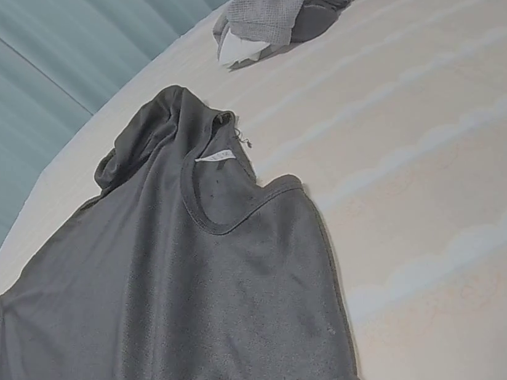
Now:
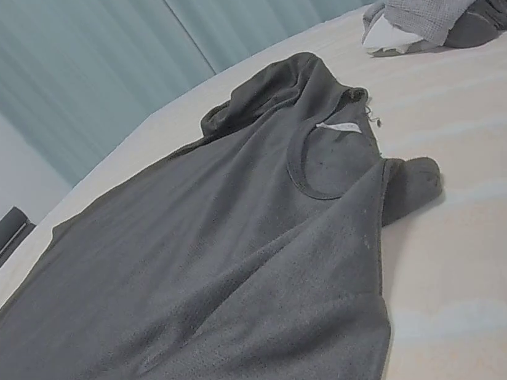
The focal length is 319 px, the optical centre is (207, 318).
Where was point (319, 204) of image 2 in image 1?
[218, 238]
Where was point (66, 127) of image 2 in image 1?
out of view
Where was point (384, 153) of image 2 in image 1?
[258, 175]
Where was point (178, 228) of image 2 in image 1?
[109, 286]
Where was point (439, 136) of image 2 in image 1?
[302, 144]
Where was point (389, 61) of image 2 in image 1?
[246, 72]
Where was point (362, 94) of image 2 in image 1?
[229, 116]
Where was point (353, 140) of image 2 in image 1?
[230, 167]
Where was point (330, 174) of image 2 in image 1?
[222, 204]
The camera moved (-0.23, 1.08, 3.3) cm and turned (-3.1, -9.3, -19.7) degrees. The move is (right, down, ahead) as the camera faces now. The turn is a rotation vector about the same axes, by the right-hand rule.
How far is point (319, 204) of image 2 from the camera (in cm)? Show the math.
Match in image 1: (218, 238)
Lens distortion: too large to triangulate
Depth by eye ≈ 18.5 cm
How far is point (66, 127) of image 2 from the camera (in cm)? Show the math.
Match in image 1: out of view, so can't triangulate
Depth by eye ≈ 195.5 cm
